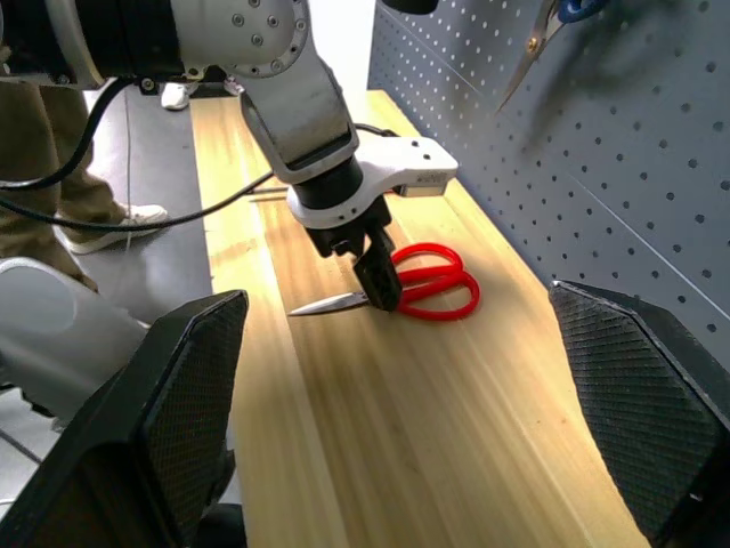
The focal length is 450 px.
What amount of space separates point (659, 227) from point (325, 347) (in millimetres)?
249

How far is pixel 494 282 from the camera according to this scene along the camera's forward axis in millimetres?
419

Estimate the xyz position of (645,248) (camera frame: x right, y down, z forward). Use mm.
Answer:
(200, -15, 314)

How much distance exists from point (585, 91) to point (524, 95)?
0.075 metres

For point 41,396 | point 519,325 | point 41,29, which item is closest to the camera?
point 41,29

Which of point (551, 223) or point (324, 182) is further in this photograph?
point (551, 223)

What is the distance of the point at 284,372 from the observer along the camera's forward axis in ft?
1.078

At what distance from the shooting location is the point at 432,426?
31.1 centimetres

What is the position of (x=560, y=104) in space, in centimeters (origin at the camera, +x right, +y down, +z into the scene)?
(16.2, -13.4, 36.3)

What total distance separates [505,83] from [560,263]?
176mm

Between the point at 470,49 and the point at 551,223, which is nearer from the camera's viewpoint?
the point at 551,223

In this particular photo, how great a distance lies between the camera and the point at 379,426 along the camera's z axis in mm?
307

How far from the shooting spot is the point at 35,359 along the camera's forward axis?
309mm

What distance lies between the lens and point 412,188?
322 millimetres

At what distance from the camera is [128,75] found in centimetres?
21.3

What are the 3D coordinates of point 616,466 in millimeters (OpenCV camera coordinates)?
(46, 35, 80)

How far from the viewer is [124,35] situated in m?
0.195

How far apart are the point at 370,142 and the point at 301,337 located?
156mm

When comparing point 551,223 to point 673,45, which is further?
point 551,223

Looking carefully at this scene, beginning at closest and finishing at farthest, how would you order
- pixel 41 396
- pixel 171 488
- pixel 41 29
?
1. pixel 171 488
2. pixel 41 29
3. pixel 41 396

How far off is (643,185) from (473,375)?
7.03 inches

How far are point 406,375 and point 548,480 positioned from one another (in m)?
0.115

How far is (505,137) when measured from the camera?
1.448ft
